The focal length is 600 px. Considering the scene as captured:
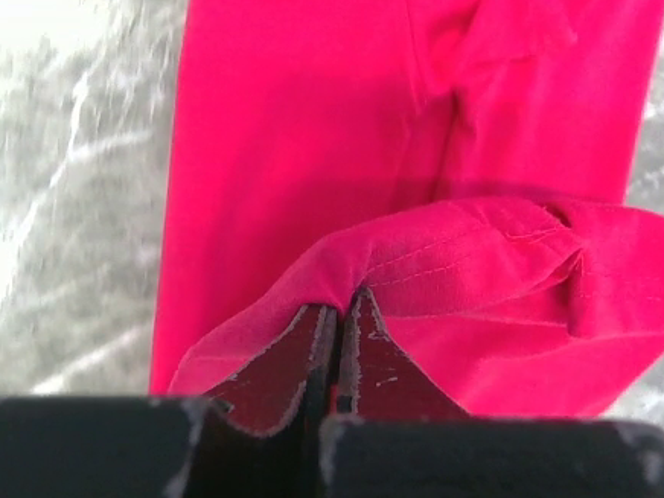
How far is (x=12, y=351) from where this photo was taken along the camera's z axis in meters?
0.23

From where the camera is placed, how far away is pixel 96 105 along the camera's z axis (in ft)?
0.70

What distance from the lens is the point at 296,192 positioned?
23.6 centimetres

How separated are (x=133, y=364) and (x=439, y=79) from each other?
16.7cm

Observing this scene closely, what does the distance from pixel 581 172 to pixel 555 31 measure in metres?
0.08

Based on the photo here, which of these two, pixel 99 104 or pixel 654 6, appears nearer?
pixel 99 104

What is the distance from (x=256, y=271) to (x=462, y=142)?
3.99 inches

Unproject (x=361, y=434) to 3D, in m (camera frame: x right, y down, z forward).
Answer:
(0.002, 0.010, 0.033)

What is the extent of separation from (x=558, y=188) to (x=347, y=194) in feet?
0.35

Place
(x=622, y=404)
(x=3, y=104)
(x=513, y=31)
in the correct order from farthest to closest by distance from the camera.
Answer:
1. (x=622, y=404)
2. (x=513, y=31)
3. (x=3, y=104)

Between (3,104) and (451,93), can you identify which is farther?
(451,93)

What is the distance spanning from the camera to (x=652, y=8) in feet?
0.88

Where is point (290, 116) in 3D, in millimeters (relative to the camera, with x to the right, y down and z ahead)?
(-16, -50, 226)

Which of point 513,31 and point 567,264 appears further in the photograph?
point 513,31

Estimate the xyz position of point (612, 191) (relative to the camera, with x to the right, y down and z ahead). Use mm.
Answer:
(144, -30, 295)

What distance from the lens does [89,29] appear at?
20.5cm

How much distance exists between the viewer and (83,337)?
0.24m

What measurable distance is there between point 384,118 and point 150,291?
115 millimetres

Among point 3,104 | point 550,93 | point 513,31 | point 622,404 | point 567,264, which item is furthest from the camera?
point 622,404

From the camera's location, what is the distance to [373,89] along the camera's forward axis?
0.23 metres

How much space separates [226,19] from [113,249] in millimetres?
95

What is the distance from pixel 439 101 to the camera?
239mm

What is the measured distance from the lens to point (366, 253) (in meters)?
0.15
